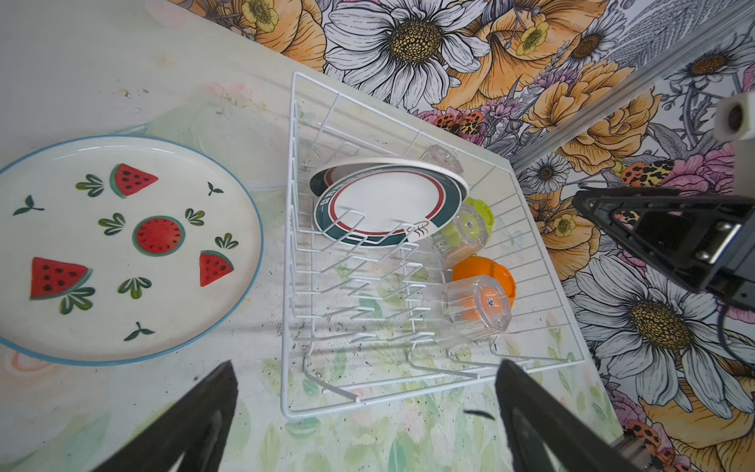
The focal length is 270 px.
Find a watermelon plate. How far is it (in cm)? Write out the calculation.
Pixel: (123, 244)
Opposite edges: (132, 137), (132, 362)
Size in the image = 362 - 137 = 225 px
Real size ≈ 20.3 cm
Depth = focal length · real size / size in the image = 270 · 20.3 / 225 = 24.4 cm
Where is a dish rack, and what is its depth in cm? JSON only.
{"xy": [360, 295], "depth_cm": 37.2}
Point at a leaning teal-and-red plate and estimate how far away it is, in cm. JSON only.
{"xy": [388, 209], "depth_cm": 33.1}
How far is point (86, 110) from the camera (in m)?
0.287
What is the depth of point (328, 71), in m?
0.561
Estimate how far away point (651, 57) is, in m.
0.636
